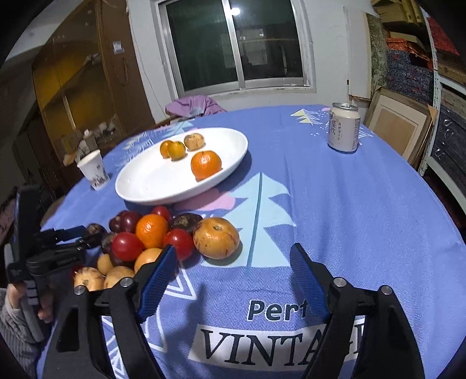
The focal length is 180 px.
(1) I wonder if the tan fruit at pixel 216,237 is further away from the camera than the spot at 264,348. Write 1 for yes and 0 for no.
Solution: 1
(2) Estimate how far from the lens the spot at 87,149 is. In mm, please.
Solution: The depth is 1030 millimeters.
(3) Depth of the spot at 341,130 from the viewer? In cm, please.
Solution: Depth: 26.9 centimeters.
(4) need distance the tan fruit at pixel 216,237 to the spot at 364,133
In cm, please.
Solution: It's about 41.4 centimeters.
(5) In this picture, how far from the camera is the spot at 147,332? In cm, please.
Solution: About 11.9 centimeters from the camera.
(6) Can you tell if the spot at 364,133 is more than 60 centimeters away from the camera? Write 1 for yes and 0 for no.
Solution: 0
